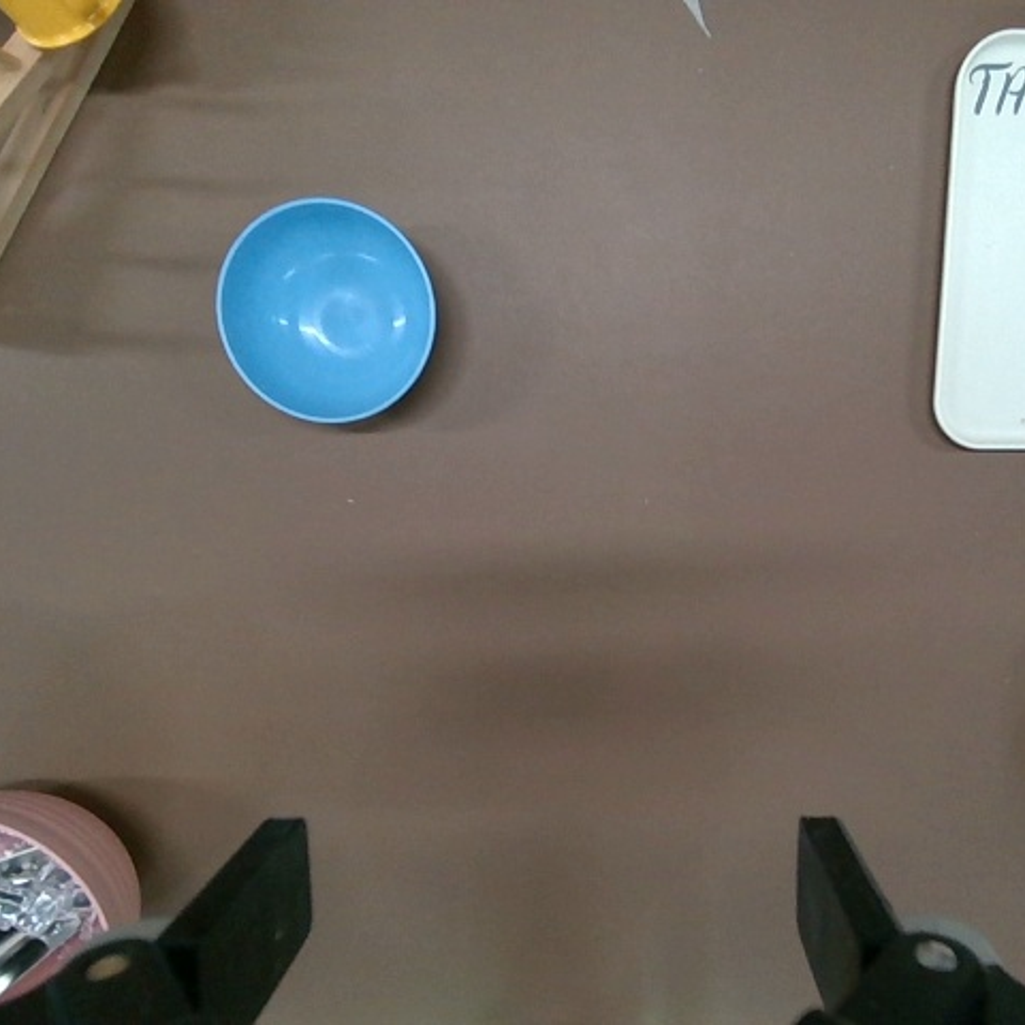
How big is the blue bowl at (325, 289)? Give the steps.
Real size ≈ 13.5 cm
Edges: (325, 199), (325, 421)
Size in the image = 421 − 199 = 222 px
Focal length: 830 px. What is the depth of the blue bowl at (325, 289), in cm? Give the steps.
Depth = focal length × real size / size in the image = 830 × 13.5 / 222 = 50.5 cm
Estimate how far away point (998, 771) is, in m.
0.613
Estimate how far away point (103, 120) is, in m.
0.533
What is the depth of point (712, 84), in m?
0.530
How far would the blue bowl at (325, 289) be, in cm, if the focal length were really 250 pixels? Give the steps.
Depth = focal length × real size / size in the image = 250 × 13.5 / 222 = 15.2 cm
